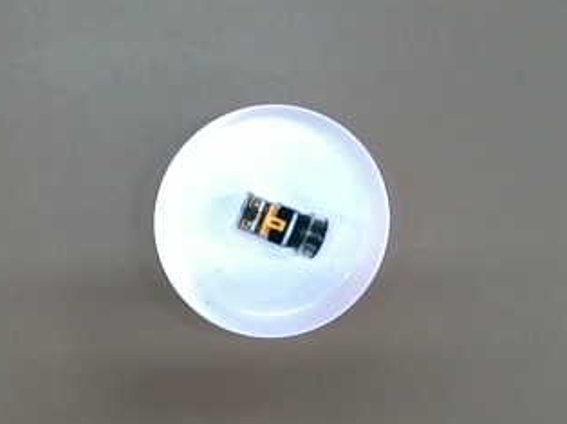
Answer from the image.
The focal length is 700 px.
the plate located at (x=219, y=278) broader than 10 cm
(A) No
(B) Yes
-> B
